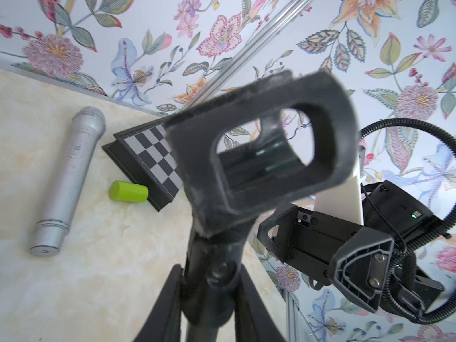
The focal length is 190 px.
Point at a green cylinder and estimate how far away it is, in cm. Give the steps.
Pixel: (125, 191)
Opposite edges: (109, 189), (147, 196)
Size in the image = sqrt((147 - 109)**2 + (196 - 189)**2) = 39 px
Physical size ~ 6.3 cm
Depth = focal length * physical size / size in the image = 190 * 6.3 / 39 = 30.7 cm
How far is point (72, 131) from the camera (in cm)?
29.7
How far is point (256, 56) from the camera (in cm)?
69.9
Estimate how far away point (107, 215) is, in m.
0.292
